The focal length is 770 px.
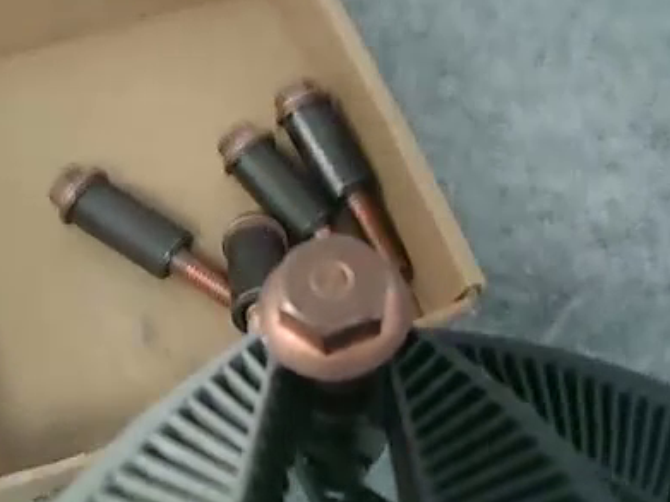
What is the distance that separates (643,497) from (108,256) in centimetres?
17.7

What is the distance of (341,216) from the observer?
25.1 centimetres

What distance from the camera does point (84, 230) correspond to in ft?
0.784

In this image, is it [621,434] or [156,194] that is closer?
[621,434]

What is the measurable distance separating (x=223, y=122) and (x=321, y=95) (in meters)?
0.037

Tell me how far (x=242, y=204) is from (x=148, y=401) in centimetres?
6.8

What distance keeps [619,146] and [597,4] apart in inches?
2.55

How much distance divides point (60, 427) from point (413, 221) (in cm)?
11.8

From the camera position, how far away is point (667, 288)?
0.256 metres

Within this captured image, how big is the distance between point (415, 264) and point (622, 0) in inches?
5.79

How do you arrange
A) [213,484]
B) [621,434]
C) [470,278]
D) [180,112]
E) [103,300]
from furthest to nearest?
[180,112] → [103,300] → [470,278] → [621,434] → [213,484]

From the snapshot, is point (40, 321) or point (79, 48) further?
point (79, 48)

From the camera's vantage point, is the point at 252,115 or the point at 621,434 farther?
the point at 252,115

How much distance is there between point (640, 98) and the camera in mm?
282

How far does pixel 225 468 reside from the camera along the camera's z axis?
0.303 feet

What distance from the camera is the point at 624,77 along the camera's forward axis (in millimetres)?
285

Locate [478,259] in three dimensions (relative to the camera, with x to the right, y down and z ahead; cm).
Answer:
(4.8, 0.3, 25.5)

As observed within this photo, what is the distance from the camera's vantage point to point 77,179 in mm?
236

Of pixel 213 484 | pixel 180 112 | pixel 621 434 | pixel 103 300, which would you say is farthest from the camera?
pixel 180 112

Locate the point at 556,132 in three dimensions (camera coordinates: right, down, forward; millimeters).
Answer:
(80, -43, 274)

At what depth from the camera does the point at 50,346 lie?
0.236 m

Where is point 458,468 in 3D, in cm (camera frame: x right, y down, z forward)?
(1.4, 2.5, 8.9)

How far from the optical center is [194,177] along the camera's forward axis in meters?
0.258
